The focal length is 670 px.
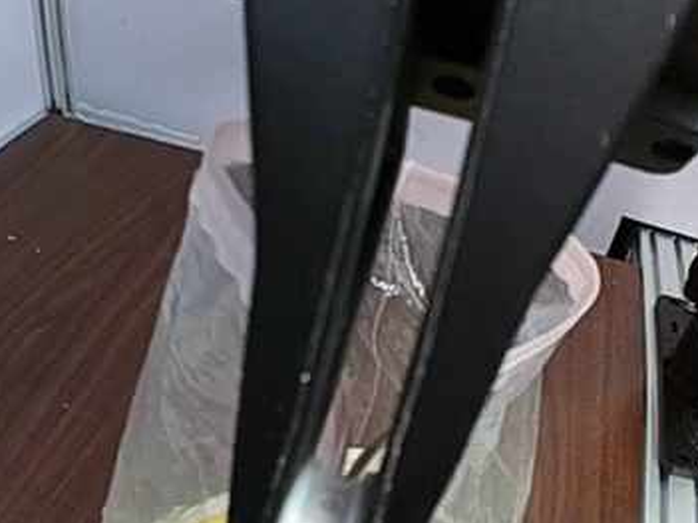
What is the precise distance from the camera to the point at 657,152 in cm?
10.3

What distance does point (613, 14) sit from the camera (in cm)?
5.5

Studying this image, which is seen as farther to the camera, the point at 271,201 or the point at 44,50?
the point at 44,50

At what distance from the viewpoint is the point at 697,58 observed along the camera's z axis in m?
0.086

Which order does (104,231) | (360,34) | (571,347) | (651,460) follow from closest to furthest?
(360,34), (651,460), (571,347), (104,231)

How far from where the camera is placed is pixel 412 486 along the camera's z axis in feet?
0.217

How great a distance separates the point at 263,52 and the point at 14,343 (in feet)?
1.616

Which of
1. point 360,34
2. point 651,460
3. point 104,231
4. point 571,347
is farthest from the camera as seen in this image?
point 104,231

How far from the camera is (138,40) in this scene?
72.7cm

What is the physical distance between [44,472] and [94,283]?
18.9 centimetres

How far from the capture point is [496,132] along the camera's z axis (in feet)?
0.188

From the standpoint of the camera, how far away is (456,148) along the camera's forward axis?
66.4cm

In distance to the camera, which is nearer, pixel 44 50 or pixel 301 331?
pixel 301 331

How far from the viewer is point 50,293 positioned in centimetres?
52.2

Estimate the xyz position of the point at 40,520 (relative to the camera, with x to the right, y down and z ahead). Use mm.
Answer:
(-188, 165, 367)

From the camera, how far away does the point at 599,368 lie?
0.523 metres

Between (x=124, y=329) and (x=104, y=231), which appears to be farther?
(x=104, y=231)

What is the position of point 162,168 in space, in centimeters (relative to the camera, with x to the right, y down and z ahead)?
(-19.8, -9.8, 68.6)

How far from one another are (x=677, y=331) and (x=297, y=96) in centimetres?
58.1

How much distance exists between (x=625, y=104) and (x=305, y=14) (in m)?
0.031

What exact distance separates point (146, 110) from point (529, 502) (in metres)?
0.623

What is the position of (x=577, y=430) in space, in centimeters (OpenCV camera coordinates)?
(17.1, 12.7, 47.0)
